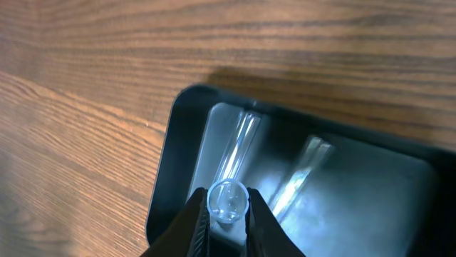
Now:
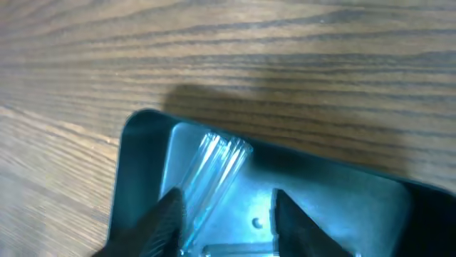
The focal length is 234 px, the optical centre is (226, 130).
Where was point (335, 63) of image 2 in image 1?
[372, 62]
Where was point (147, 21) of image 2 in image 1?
[194, 15]
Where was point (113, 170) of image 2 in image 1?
[150, 151]
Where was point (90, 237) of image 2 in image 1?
[122, 213]
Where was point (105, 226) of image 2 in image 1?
[138, 204]
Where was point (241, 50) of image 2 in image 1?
[283, 46]
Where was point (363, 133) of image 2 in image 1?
[394, 127]
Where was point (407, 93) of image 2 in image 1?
[439, 92]
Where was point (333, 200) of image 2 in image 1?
[362, 187]
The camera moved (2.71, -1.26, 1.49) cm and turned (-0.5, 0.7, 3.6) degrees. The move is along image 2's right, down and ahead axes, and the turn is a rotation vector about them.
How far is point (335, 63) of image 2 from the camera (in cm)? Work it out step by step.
Same point in image 1: (372, 62)
Lens distortion: small
Without the rotation = (372, 62) rotated by (0.5, -0.7, -3.6) degrees = (364, 51)
Shift in x = 364 - 335 = 29 px
Pixels from centre = 364 - 226 = 138 px
Depth = (focal length × move right - pixels from centre × move ahead) / shift = (234 × 2.71 - 138 × 1.49) / 29 = (634.14 - 205.62) / 29 = 428.52 / 29 = 14.8 cm
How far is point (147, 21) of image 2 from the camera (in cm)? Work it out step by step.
Same point in image 1: (194, 15)
Lens distortion: small
Without the rotation = (194, 15) rotated by (0.5, -0.7, -3.6) degrees = (184, 15)
Shift in x = 184 - 147 = 37 px
Pixels from centre = 184 - 226 = -42 px
Depth = (focal length × move right - pixels from centre × move ahead) / shift = (234 × 2.71 - (-42) × 1.49) / 37 = (634.14 - (-62.58)) / 37 = 696.72 / 37 = 18.8 cm
